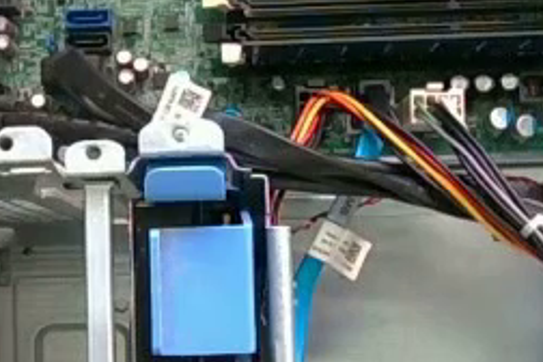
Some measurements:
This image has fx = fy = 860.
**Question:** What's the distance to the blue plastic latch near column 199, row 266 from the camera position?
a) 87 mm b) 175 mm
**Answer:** b

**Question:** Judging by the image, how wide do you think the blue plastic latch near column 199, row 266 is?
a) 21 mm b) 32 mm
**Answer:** a

